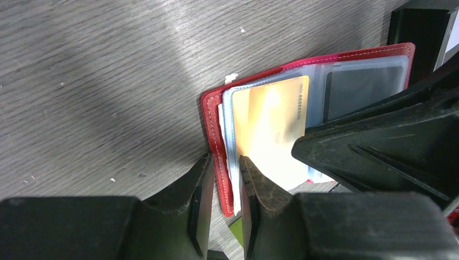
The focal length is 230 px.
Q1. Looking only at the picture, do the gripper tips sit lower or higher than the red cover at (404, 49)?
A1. lower

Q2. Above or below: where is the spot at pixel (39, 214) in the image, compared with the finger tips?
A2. below

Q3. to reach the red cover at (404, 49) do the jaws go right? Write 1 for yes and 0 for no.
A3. 1

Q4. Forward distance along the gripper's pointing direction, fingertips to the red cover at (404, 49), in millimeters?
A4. 64 millimeters

